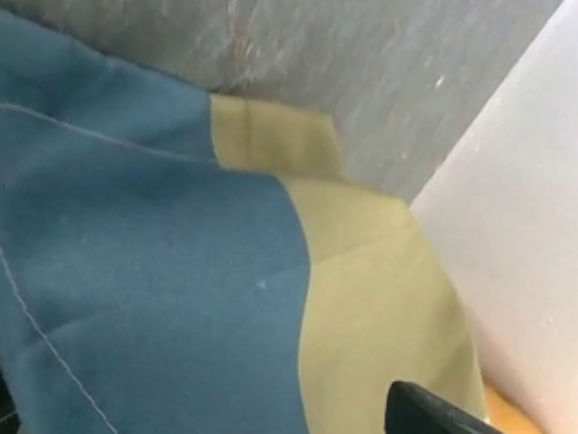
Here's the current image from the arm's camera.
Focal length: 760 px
**How far apart are the spot at (55, 420) and the spot at (513, 65) in real space, point to point? (in millimeters) A rough figure will do.**
~547 mm.

**How far apart are the spot at (482, 289) and the spot at (223, 99) in real space, point to point? (in millimeters) A rough figure will do.**
~615 mm.

**How far apart are the spot at (417, 41) and the spot at (0, 348) in real space, point to point? (in millimeters) A rough figure will do.**
~273 mm.

**Quick one: how much further out is the spot at (223, 99) than the spot at (0, 348)? (in millimeters) A rough figure will do.**
~96 mm.

**depth of the spot at (513, 65)
(in millimeters) A rough figure will do.**
~627 mm.

**Depth order question: does the spot at (568, 27) come after the spot at (417, 41) going away from the camera? Write 1 for yes and 0 for no.**
1

